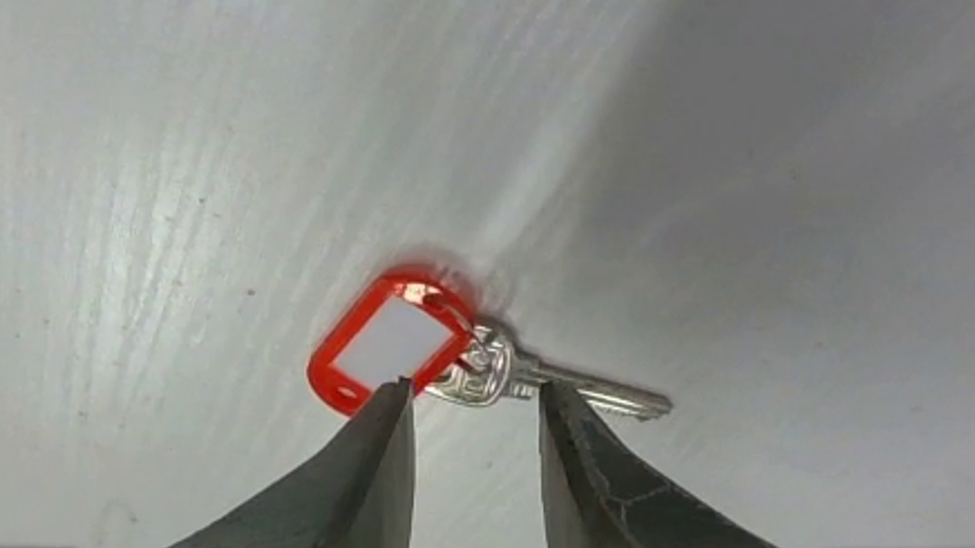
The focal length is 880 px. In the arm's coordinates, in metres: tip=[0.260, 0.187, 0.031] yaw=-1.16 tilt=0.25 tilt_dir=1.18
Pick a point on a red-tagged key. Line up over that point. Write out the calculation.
Red-tagged key: at (410, 325)
Going straight down, the gripper lands at: (499, 309)
Gap right in the image ≈ -0.018 m
Gap up in the image ≈ -0.005 m
Image right, in the arm's axes = (cos(yaw), sin(yaw)) = (cos(-1.16), sin(-1.16)) = (0.399, -0.917)
Image up, in the arm's axes = (-sin(yaw), cos(yaw)) = (0.917, 0.399)
Move = gap right * image right + gap up * image up = -0.018 * (0.399, -0.917) + (-0.005) * (0.917, 0.399) = (-0.012, 0.015) m
Target = tip + move = (0.260, 0.187) + (-0.012, 0.015) = (0.248, 0.202) m
Distance to move = sqrt((-0.012)^2 + 0.015^2) = 0.019 m
Lined up before the move (within 0.02 m)? 0.019 < 0.02, so yes
